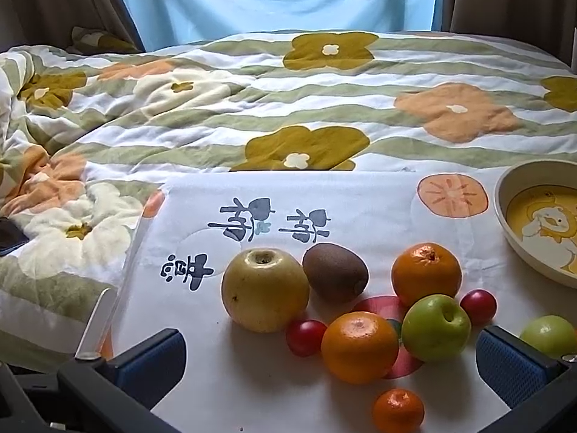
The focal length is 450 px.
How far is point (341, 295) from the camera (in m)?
0.386
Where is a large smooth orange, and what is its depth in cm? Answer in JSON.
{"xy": [360, 344], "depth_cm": 31.8}
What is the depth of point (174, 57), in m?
1.244
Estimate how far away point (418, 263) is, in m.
0.370
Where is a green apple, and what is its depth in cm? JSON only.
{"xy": [434, 324], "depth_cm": 32.4}
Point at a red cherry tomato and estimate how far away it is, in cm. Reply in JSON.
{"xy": [303, 335], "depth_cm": 34.6}
